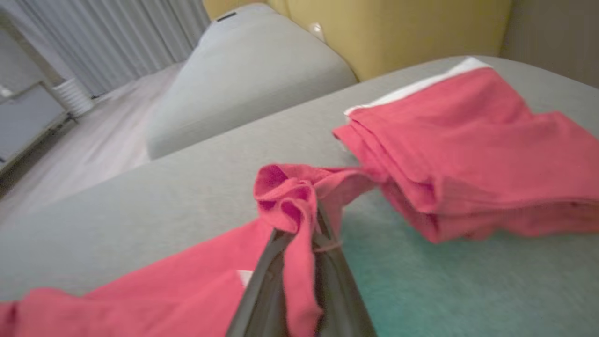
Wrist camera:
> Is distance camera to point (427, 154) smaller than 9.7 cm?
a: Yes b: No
b
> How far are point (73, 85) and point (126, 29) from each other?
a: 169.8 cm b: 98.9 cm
b
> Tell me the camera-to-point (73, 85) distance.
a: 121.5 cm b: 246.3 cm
b
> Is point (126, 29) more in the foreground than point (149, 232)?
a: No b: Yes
a
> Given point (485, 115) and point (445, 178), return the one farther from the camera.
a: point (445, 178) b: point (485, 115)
b
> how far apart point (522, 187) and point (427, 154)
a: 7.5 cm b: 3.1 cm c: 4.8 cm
c
